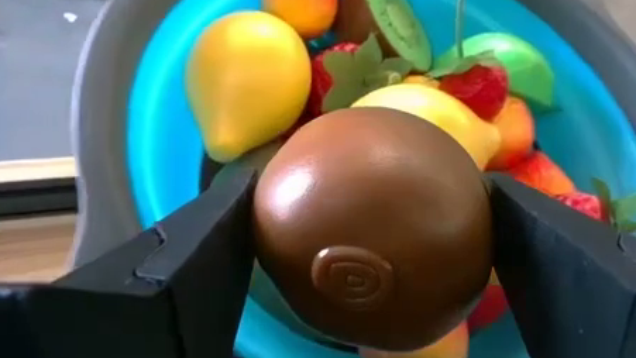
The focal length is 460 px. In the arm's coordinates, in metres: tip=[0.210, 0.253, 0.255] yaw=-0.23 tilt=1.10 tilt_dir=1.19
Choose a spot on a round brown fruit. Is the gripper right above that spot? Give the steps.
Round brown fruit: pixel (372, 226)
Going straight down, the gripper lands at: (367, 197)
Error right in the picture ≈ -0.008 m
Error up in the picture ≈ -0.019 m
Picture right, in the arm's axes = (cos(yaw), sin(yaw)) = (cos(-0.23), sin(-0.23)) = (0.974, -0.228)
Picture up, in the arm's axes = (-sin(yaw), cos(yaw)) = (0.228, 0.974)
Move = error right × picture right + error up × picture up = -0.008 × (0.974, -0.228) + (-0.019) × (0.228, 0.974) = (-0.012, -0.017) m
Target = tip + move = (0.210, 0.253) + (-0.012, -0.017) = (0.198, 0.236) m
Length of the move = √((-0.012)² + (-0.017)²) = 0.021 m
Lined up (within 0.02 m)? 0.021 ≥ 0.02, so no
